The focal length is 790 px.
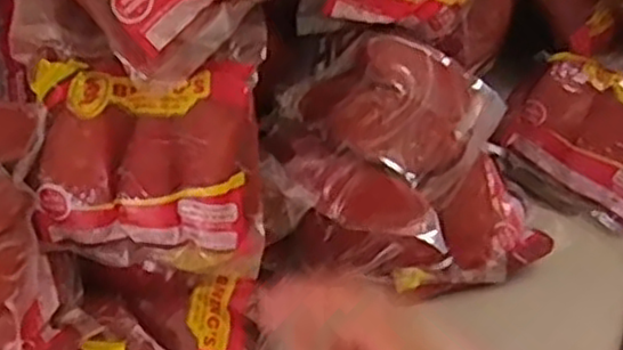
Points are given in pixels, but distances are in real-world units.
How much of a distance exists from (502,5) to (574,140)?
0.383 ft

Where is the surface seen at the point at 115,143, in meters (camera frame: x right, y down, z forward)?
(-0.103, -0.017, 0.410)

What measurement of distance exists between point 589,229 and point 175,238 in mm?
296

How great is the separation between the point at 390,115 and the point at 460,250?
9.9 cm

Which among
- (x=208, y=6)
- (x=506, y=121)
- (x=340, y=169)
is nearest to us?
(x=208, y=6)

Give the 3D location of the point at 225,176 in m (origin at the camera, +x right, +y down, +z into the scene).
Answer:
(-0.046, 0.001, 0.414)

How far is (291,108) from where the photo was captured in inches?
18.71

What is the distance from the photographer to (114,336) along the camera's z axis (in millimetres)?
433

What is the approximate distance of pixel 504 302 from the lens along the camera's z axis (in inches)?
21.79

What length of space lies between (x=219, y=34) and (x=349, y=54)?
0.347ft

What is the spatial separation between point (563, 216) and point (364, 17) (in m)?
0.20

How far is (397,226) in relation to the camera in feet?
1.56

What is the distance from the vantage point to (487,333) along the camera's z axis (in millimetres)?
553

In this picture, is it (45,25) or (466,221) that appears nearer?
(45,25)

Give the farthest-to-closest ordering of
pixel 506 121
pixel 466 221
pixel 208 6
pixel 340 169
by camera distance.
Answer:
pixel 506 121
pixel 466 221
pixel 340 169
pixel 208 6

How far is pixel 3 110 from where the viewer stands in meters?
0.41

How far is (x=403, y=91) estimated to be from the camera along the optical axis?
0.50 meters

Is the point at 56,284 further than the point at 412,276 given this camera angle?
No

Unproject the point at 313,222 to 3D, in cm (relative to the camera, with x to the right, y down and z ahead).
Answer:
(0.1, 3.1, 50.8)

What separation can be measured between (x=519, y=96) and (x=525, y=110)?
0.037 ft

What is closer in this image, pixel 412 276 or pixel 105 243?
pixel 105 243

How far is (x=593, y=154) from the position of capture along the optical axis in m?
0.57

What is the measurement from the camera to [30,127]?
41.2 cm
